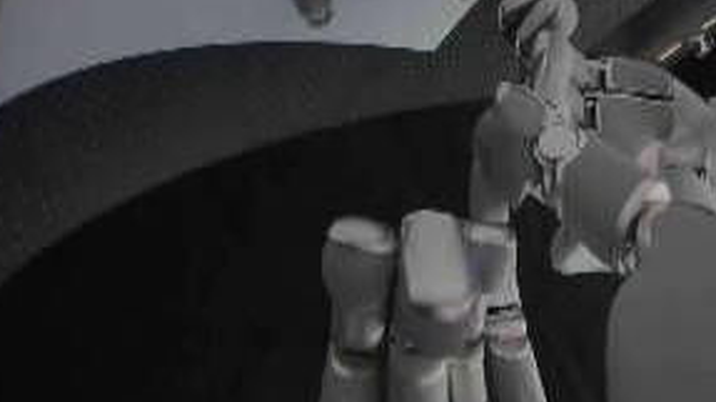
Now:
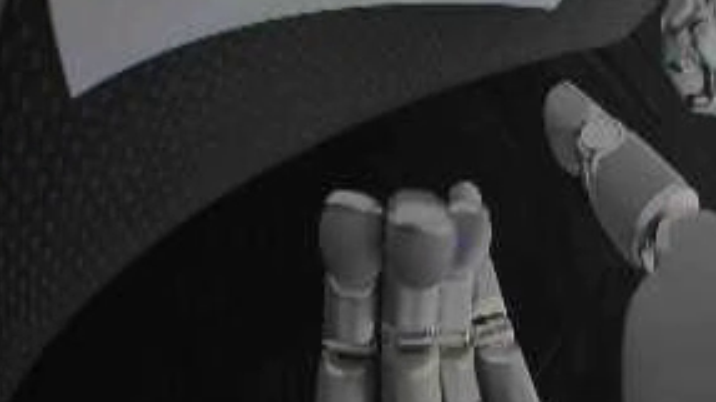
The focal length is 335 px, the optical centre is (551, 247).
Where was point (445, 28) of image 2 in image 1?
[285, 68]
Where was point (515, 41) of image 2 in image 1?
[388, 84]
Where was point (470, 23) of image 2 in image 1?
[318, 63]
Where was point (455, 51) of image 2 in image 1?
[306, 92]
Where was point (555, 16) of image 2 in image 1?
[437, 59]
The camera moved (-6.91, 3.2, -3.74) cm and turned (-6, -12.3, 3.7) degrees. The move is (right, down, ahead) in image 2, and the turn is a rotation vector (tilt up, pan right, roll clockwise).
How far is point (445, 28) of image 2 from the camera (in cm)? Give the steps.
Match in image 1: (285, 68)
Lens distortion: too large to triangulate
Estimated depth ≈ 24.5 cm
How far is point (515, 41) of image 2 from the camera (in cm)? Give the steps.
Match in image 1: (388, 84)
Lens distortion: too large to triangulate
Estimated depth ≈ 36.2 cm
